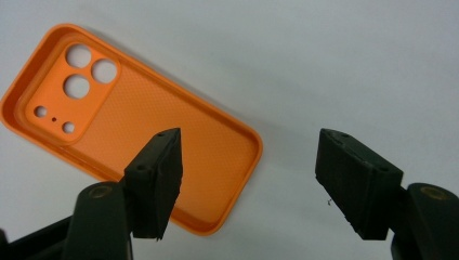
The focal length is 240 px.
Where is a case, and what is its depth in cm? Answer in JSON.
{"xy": [146, 130], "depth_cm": 15.6}
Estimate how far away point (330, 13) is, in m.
0.17
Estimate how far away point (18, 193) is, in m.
0.15
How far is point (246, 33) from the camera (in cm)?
16.6
